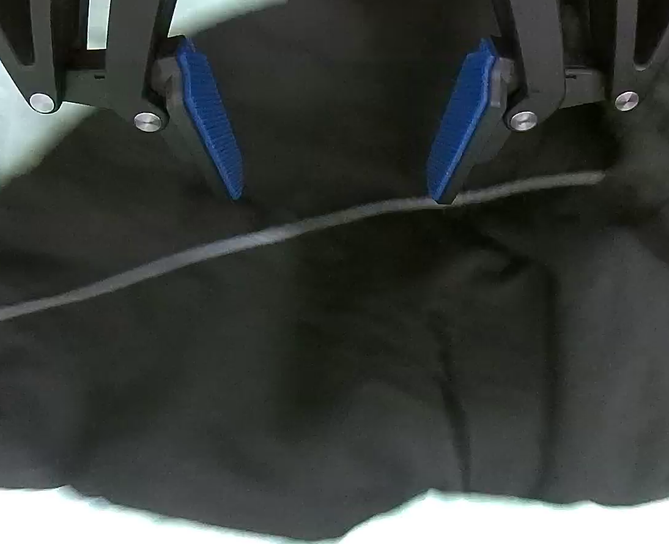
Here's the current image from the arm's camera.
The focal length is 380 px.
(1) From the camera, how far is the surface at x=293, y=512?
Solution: 12 cm
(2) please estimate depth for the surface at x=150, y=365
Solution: 14 cm
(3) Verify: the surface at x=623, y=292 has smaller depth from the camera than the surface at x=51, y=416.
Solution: Yep
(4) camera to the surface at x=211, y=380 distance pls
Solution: 13 cm
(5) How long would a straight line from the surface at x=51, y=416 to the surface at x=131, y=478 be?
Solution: 6 cm
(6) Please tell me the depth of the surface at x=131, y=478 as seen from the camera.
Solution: 14 cm
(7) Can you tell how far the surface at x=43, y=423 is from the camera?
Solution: 14 cm
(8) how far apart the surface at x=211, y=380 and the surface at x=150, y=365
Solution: 3 cm
